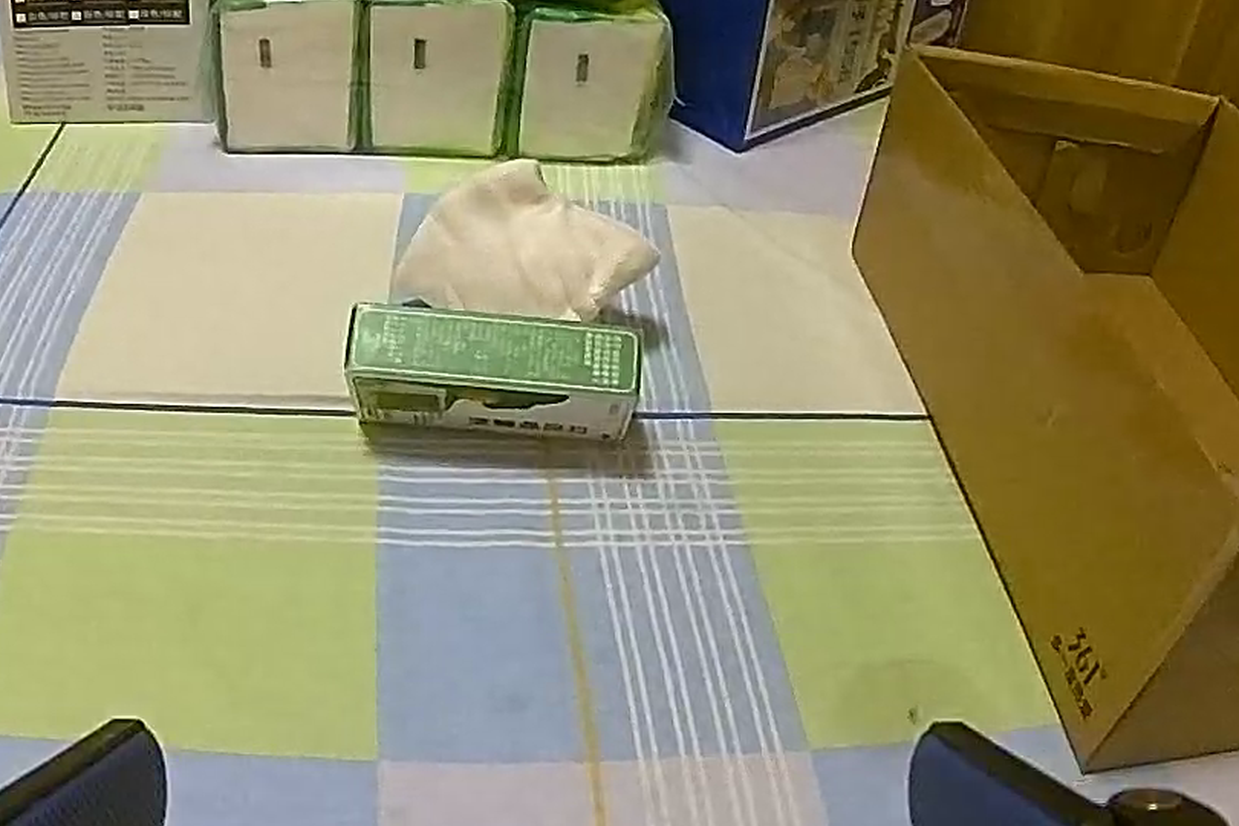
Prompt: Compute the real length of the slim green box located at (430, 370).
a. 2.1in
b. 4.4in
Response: b

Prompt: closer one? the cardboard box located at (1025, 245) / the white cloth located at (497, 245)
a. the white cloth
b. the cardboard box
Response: b

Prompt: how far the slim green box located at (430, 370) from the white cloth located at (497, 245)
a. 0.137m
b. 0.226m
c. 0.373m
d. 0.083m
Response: d

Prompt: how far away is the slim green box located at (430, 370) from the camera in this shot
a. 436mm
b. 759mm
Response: a

